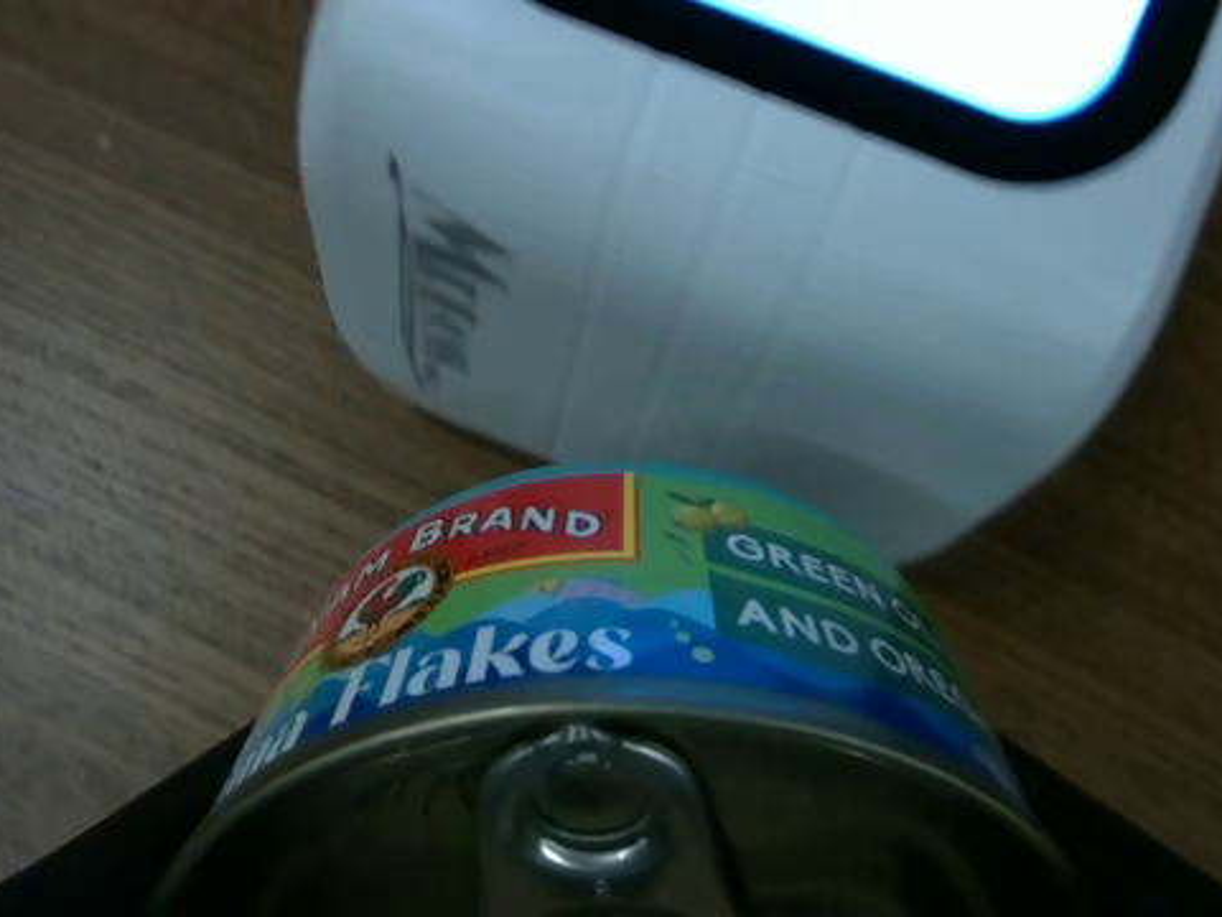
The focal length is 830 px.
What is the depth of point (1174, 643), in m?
0.136
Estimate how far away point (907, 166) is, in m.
0.078
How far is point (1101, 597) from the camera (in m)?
0.137
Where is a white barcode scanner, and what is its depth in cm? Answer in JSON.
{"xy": [762, 233], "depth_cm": 7.8}
